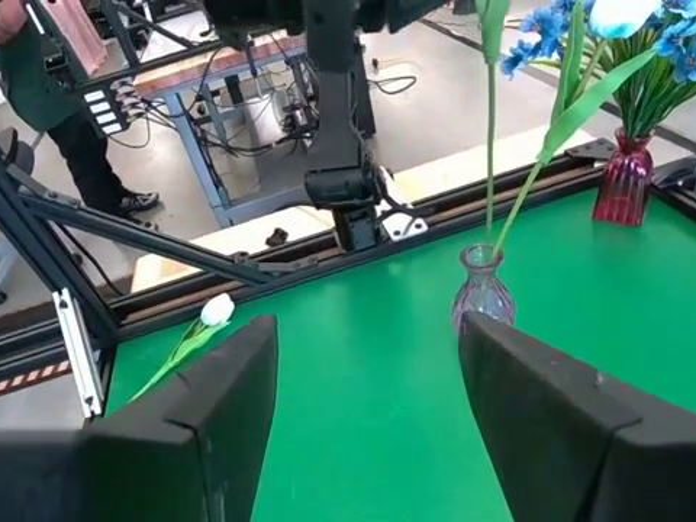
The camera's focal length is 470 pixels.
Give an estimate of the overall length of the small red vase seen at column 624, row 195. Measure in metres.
0.10 metres.
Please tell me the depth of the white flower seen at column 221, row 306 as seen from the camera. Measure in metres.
0.58 metres.
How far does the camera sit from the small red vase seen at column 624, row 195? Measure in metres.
0.55 metres.
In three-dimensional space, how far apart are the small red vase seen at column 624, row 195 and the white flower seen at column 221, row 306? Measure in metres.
0.50 metres.
